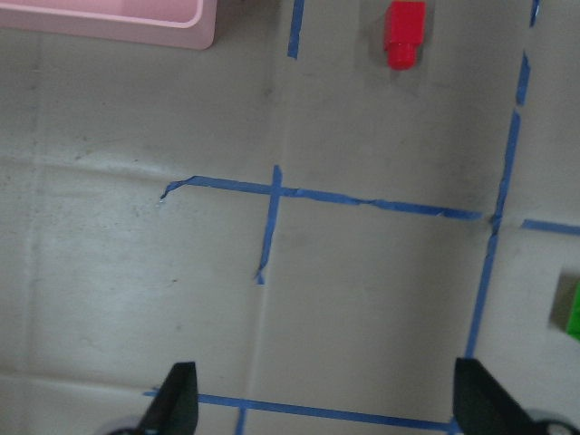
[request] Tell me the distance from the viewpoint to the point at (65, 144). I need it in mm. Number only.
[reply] 435
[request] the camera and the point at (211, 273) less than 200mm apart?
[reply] no
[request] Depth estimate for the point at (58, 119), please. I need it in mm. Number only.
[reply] 432
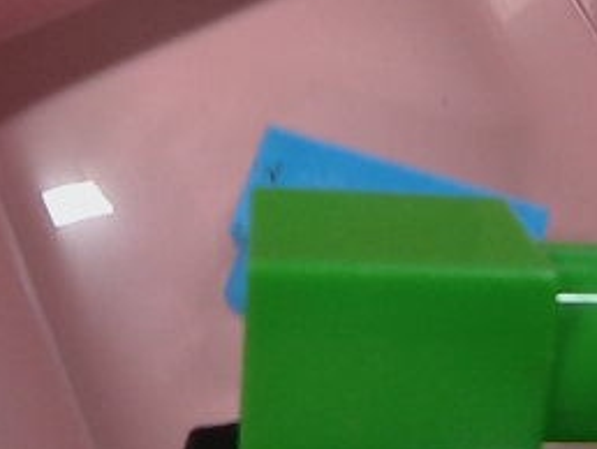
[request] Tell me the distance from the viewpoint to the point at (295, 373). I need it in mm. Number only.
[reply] 128
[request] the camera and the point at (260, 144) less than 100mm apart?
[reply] no
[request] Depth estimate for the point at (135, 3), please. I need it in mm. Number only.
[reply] 400
